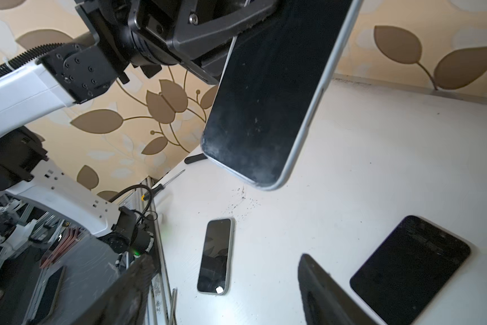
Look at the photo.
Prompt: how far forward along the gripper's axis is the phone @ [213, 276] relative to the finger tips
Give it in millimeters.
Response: 191 mm in the pointing direction.

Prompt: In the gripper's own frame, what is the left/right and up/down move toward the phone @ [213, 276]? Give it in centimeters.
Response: It's 1.7 cm left and 30.2 cm down in the gripper's frame.

